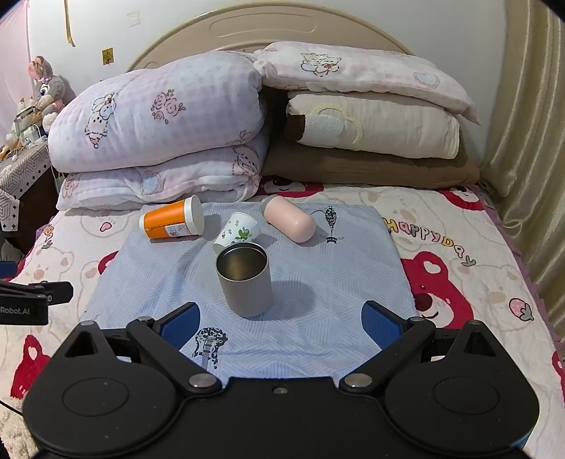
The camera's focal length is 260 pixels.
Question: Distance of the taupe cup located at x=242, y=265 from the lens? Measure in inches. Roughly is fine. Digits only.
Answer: 15

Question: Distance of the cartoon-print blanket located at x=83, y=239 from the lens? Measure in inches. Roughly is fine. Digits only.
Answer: 22

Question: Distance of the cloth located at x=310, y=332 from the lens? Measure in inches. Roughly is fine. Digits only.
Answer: 15

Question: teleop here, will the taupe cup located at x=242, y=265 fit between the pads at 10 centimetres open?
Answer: yes

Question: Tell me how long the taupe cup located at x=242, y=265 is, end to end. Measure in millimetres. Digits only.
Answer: 114

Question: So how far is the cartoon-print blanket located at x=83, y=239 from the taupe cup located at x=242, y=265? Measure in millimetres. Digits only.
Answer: 520

